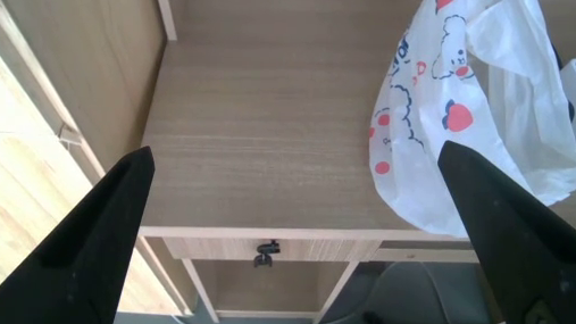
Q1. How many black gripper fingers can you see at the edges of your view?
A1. Two

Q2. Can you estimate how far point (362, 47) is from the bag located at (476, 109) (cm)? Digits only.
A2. 30.0

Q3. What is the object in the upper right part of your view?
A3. It is a plastic bag.

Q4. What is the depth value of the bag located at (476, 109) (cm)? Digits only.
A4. 36.7

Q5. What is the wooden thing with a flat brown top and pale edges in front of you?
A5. A desk or shelf unit

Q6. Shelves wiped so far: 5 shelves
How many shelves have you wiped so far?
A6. I have wiped 5 shelves so far.

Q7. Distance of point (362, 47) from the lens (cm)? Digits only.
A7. 63.0

